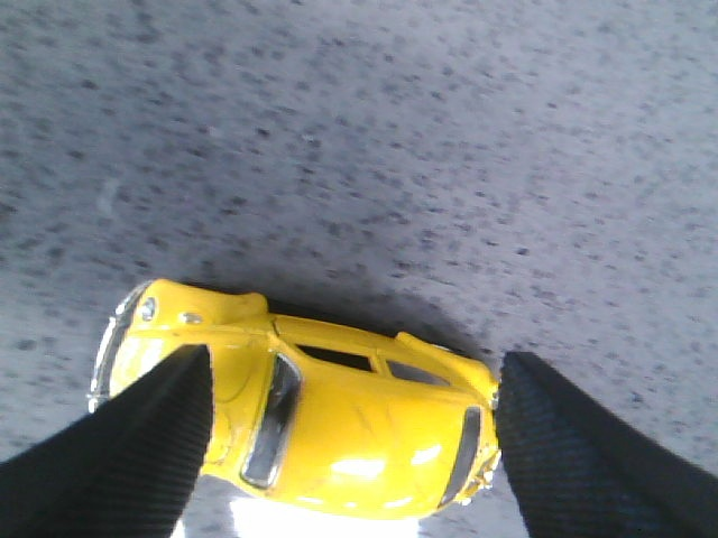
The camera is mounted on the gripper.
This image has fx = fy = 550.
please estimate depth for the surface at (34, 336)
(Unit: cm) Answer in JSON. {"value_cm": 12.8}
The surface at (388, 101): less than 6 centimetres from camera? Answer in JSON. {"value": false}
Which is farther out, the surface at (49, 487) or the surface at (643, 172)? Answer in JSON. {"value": "surface at (643, 172)"}
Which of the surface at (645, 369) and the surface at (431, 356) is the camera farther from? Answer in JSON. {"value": "surface at (645, 369)"}
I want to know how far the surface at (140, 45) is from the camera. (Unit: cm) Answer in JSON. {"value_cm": 12.8}
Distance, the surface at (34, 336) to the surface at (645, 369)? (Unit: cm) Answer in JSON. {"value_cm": 18.7}
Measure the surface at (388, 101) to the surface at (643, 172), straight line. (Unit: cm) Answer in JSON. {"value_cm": 9.1}
